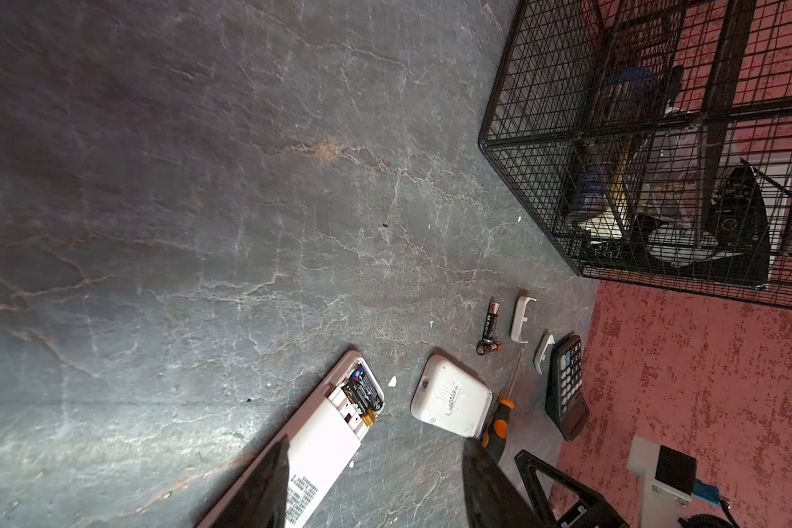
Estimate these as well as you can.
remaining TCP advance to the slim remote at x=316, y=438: 0.066 m
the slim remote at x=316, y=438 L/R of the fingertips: Left
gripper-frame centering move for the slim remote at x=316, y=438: Left by 0.033 m / down by 0.076 m
